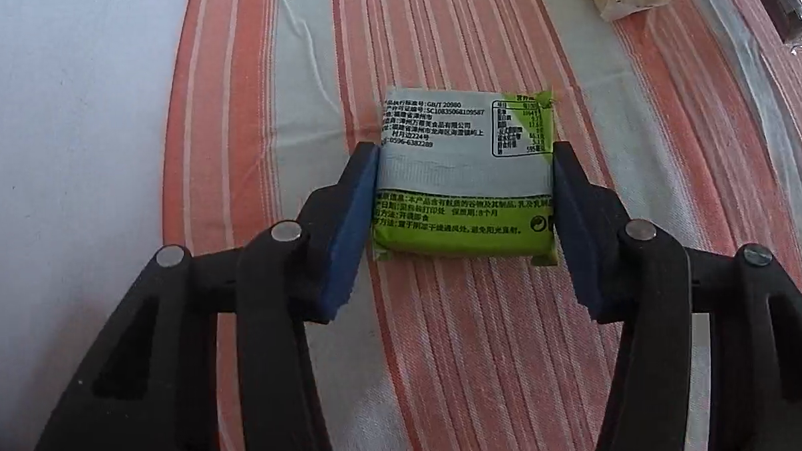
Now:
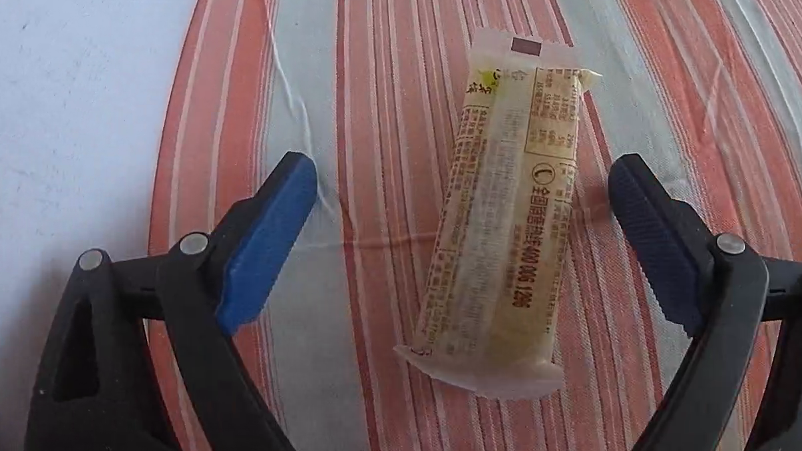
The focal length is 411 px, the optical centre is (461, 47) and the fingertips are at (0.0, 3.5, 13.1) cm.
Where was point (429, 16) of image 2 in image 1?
out of view
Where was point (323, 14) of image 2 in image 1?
out of view
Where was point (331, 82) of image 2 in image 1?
[329, 15]
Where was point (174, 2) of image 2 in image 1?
out of view
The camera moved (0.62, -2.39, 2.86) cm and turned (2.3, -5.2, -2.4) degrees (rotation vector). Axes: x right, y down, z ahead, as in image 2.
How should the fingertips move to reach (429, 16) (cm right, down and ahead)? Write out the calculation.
Same point in image 1: out of view, so can't triangulate
Depth: about 15.2 cm
Right of the camera = (x - centre x) * depth / focal length = (429 - 461) * 15.2 / 411 = -1.2 cm
Down from the camera = (y - centre y) * depth / focal length = (16 - 47) * 15.2 / 411 = -1.1 cm
From the fingertips = (right, down, depth) - fingertips = (-1.2, -1.1, 15.2) - (0.0, 3.5, 13.1) = (-1.2, -4.6, 2.1) cm
Between the fingers? no
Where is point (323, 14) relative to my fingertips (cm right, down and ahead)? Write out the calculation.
Same point in image 1: out of view, so can't triangulate
Depth: about 15.2 cm
Right of the camera: about -5.3 cm
Down from the camera: about -1.3 cm
From the fingertips = (right, down, depth) - fingertips = (-5.3, -1.3, 15.2) - (0.0, 3.5, 13.1) = (-5.3, -4.8, 2.1) cm
Between the fingers? no
